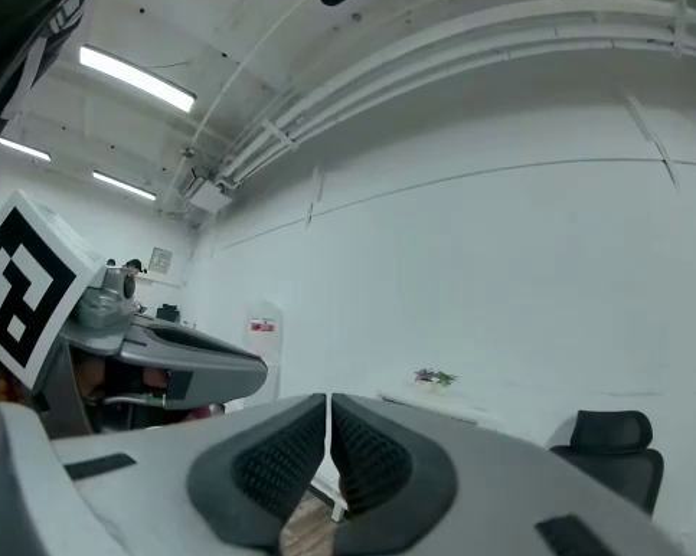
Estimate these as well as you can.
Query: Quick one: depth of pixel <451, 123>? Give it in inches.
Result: 54.1 inches from the camera.
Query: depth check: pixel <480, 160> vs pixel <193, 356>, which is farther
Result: Pixel <480, 160> is further away.
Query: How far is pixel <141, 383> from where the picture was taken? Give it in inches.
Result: Pixel <141, 383> sits about 3.0 inches away.
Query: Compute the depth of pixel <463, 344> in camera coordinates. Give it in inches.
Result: 37.4 inches from the camera.
